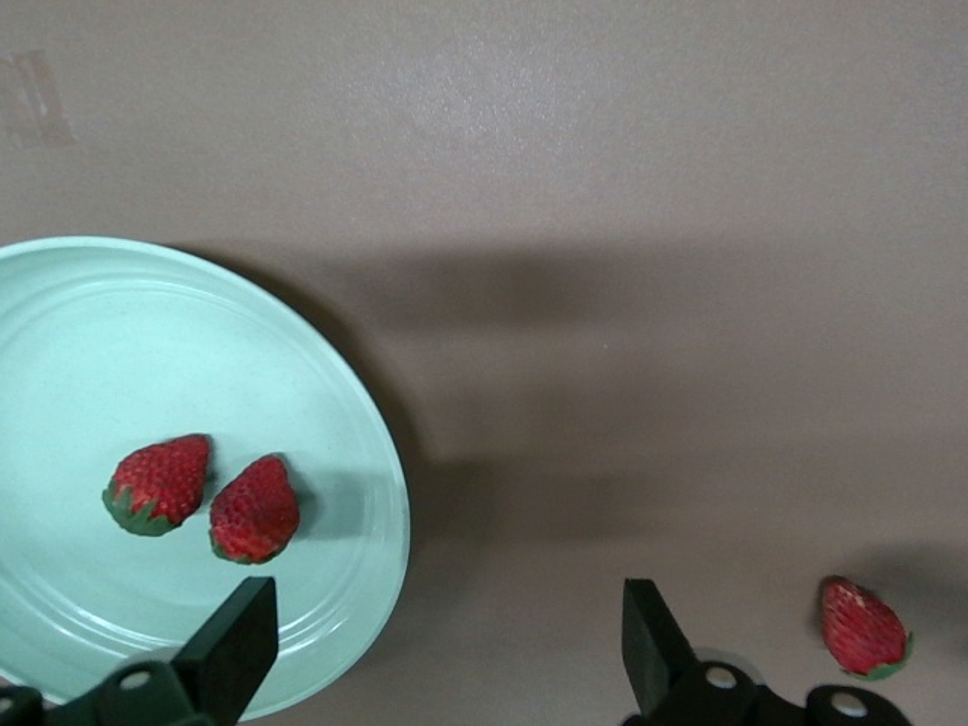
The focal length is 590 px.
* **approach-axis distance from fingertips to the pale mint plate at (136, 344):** 58 mm.
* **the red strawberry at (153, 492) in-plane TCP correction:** 113 mm to the left and 13 mm up.
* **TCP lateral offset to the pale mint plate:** 120 mm to the left.
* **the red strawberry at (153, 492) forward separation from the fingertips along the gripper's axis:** 50 mm.
